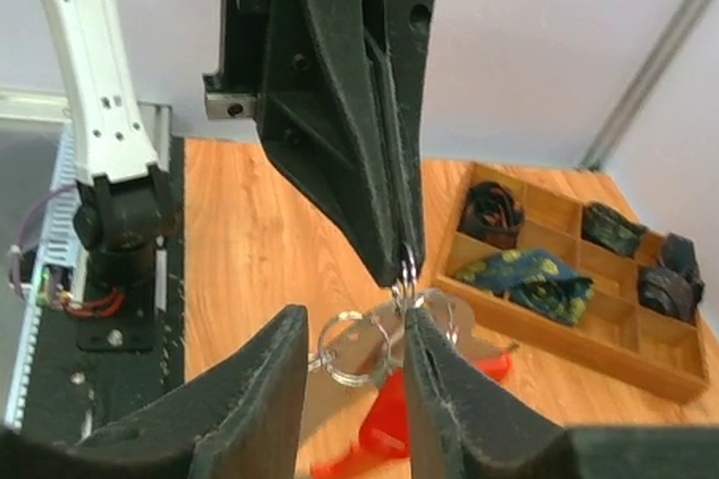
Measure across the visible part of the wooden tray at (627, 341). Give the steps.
Physical span ~ 35.5 cm
Edge pixels: (446, 230), (703, 331)
Apparent span = sqrt((703 - 446)**2 + (331 - 230)**2) = 276 px
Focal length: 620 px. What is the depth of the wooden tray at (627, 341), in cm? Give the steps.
Depth = focal length * physical span / apparent span = 620 * 35.5 / 276 = 79.7 cm
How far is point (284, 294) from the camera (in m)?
0.704
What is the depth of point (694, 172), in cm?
91.9
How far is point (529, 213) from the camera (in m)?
0.909
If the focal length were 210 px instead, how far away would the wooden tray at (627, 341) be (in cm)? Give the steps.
Depth = focal length * physical span / apparent span = 210 * 35.5 / 276 = 27.0 cm
